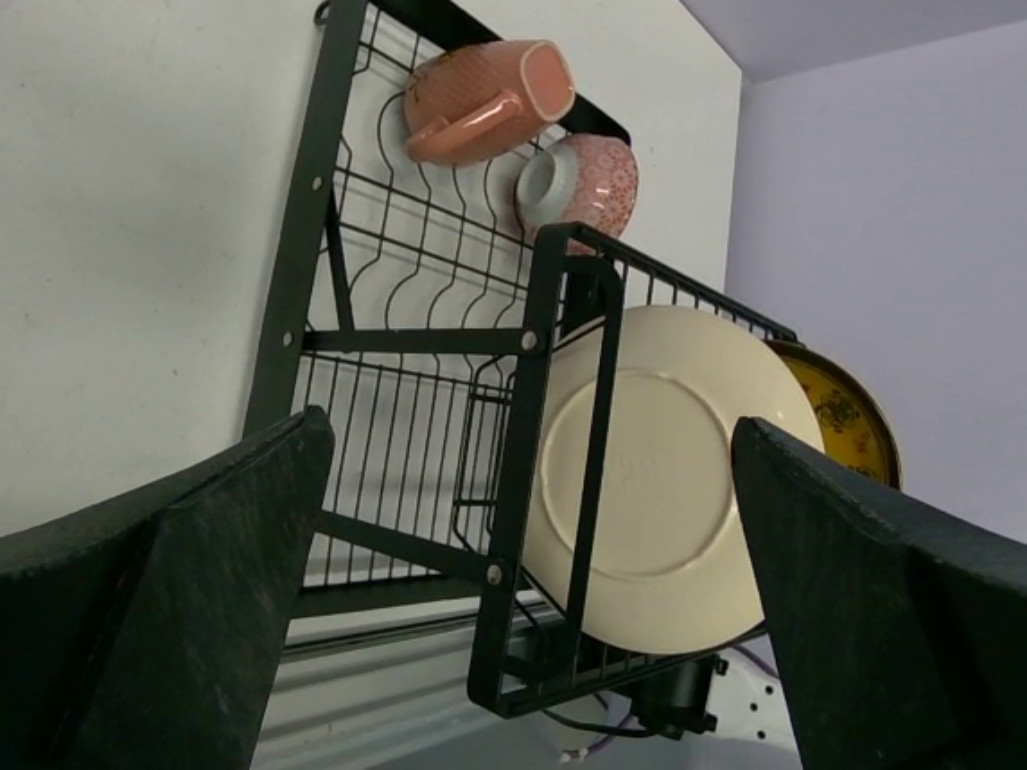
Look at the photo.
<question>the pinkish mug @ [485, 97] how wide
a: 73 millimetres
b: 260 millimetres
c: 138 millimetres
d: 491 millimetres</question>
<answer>a</answer>
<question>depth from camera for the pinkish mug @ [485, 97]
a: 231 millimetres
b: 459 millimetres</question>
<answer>b</answer>
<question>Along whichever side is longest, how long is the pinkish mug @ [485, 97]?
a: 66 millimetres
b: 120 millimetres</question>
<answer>b</answer>
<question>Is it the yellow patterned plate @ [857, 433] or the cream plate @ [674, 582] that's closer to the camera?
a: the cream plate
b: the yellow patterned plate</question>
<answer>a</answer>
